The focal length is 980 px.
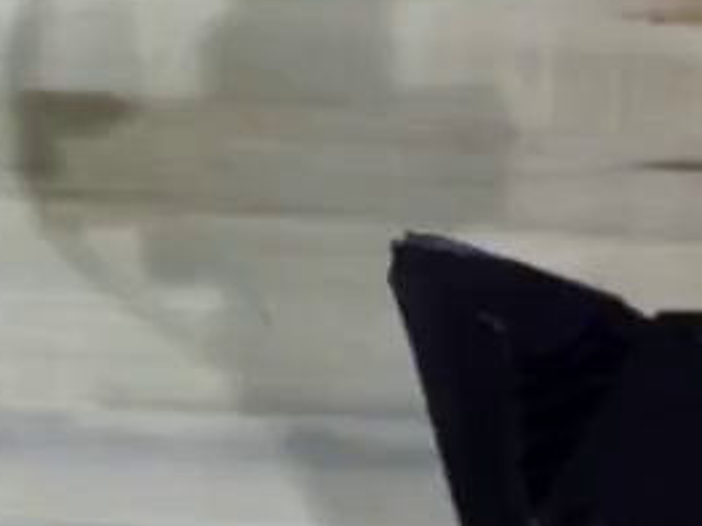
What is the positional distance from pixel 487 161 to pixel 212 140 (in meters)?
0.114

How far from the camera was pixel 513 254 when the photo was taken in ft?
1.415

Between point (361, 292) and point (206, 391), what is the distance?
7.8cm

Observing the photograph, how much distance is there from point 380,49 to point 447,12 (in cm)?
3.0

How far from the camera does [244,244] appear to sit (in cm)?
40.5

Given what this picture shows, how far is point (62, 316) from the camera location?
39.6 centimetres

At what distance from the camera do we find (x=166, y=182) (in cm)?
39.1

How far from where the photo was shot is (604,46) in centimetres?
41.6

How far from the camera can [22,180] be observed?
0.378 m

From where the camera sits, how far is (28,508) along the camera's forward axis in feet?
1.365

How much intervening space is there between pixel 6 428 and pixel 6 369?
0.088 feet

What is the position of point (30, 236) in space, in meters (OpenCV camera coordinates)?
(-0.130, -0.010, 0.384)

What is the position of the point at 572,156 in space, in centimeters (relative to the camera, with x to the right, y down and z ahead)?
(8.9, -4.5, 42.5)

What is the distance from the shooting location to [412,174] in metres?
0.412

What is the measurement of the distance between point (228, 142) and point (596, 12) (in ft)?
0.512

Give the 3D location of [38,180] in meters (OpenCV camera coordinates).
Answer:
(-0.125, -0.033, 0.379)

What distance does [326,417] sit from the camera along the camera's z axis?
17.07 inches

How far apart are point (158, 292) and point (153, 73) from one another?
0.091 m
